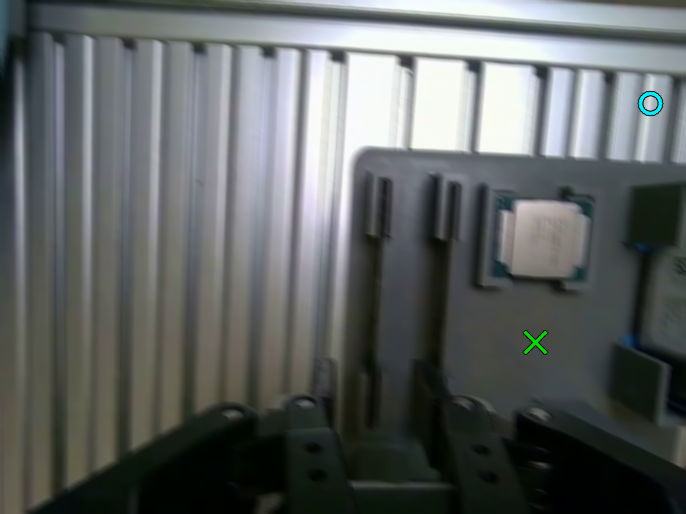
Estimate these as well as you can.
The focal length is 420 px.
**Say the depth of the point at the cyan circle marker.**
approx. 246 millimetres

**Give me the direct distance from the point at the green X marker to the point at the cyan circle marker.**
approx. 157 millimetres

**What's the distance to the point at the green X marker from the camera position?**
approx. 249 millimetres

